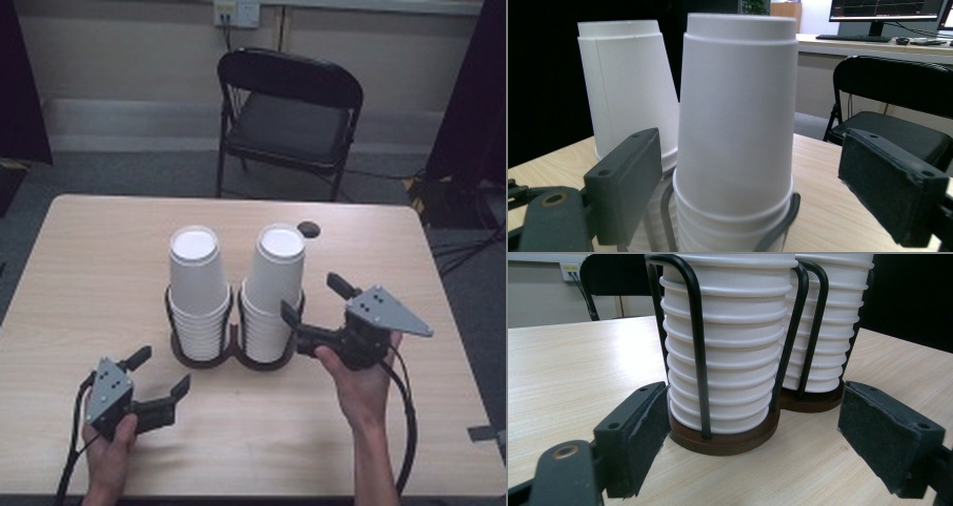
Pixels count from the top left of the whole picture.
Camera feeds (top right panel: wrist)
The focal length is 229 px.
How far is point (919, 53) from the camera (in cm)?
109.4
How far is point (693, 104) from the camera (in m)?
0.12
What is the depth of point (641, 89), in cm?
17.7
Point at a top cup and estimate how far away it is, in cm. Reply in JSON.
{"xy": [739, 105], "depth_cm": 11.0}
